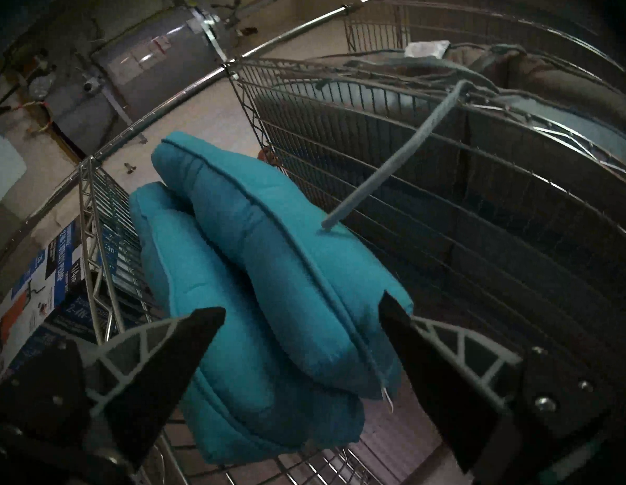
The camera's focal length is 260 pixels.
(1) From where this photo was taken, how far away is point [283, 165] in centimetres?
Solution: 70.9 centimeters.
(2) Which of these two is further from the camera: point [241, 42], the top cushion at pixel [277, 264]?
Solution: Point [241, 42].
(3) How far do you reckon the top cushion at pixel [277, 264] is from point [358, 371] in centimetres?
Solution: 8.2 centimeters.
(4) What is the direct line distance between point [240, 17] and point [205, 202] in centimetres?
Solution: 250.9 centimeters.
